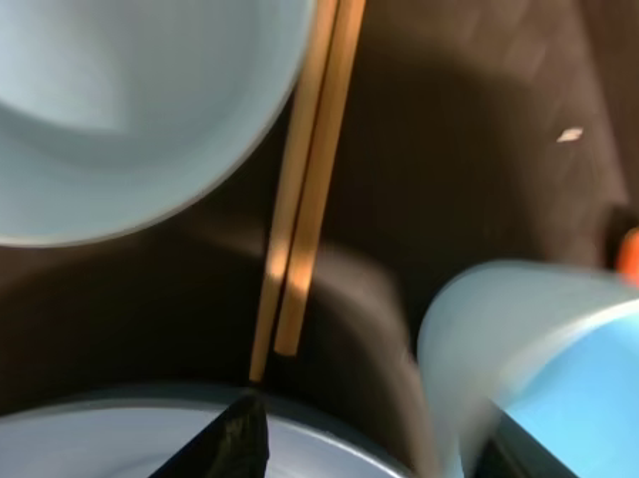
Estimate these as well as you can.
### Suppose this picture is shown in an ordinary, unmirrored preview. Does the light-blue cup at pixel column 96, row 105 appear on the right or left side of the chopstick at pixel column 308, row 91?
left

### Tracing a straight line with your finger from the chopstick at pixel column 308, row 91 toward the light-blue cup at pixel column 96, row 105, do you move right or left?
left

